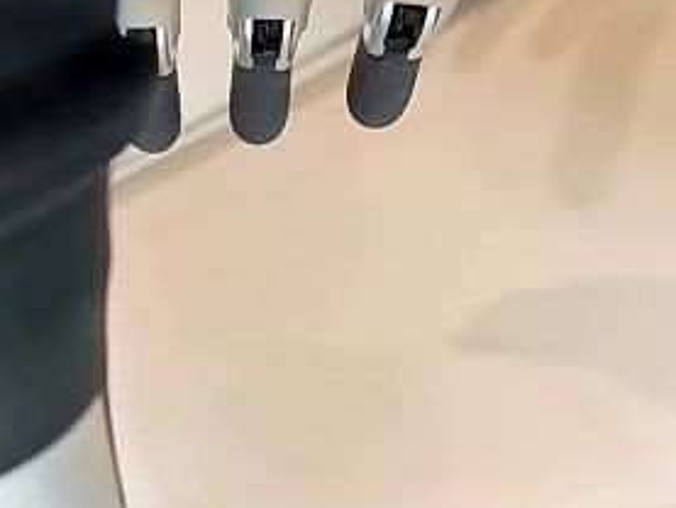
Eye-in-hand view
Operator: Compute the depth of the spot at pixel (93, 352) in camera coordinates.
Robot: Its depth is about 6.9 centimeters.
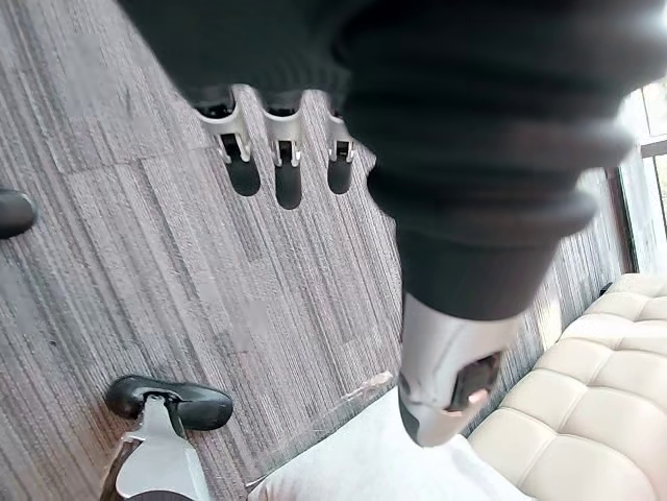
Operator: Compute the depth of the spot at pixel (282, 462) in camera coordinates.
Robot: Its depth is about 61.6 centimeters.
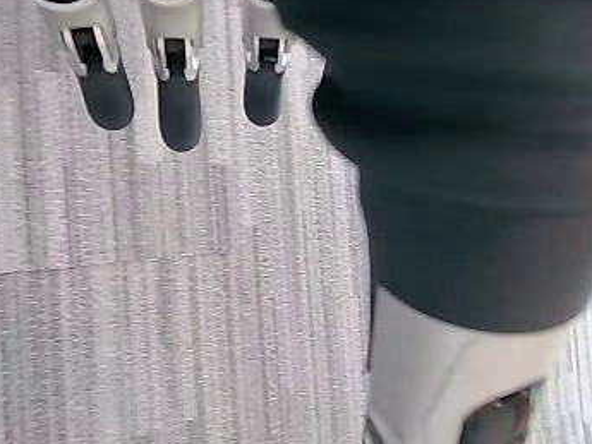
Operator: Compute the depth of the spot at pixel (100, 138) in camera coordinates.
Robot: Its depth is about 60.6 centimeters.
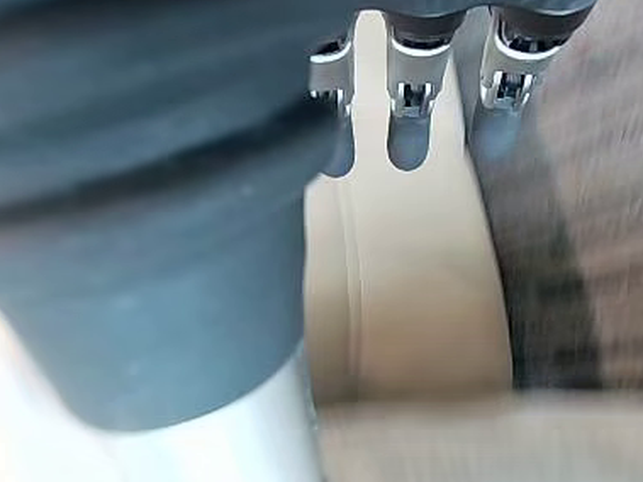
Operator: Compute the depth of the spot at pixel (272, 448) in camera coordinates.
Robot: Its depth is about 7.7 centimeters.
